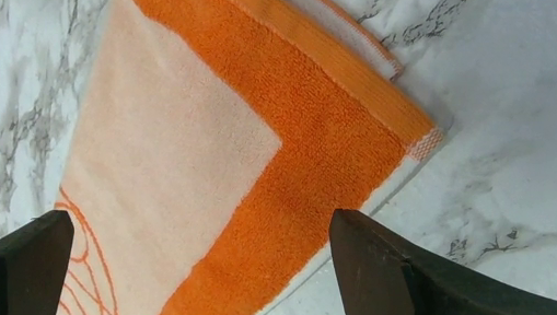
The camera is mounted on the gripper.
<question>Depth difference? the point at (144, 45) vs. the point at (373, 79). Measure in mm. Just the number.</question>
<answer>76</answer>
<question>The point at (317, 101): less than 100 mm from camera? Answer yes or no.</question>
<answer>No.</answer>
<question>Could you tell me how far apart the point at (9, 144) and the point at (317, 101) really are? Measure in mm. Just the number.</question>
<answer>344</answer>
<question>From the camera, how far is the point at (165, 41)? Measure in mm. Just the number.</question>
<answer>259</answer>
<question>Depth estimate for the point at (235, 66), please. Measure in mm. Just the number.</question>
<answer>234</answer>
